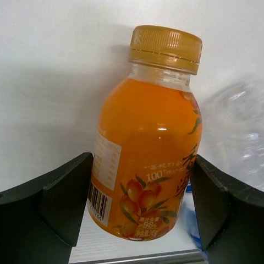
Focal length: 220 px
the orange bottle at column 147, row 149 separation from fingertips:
45 millimetres
